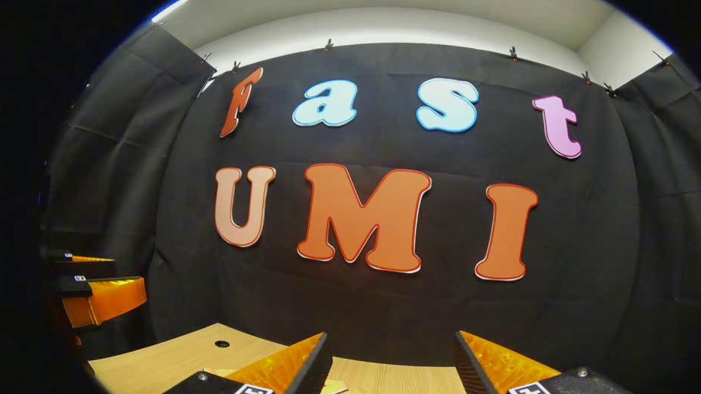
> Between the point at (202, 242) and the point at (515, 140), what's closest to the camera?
point at (515, 140)
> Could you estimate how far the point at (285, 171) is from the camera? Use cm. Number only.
74.6
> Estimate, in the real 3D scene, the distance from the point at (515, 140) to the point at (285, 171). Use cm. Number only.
72.6
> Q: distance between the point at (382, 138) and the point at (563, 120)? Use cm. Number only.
68.3
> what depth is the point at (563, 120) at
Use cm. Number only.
57.7
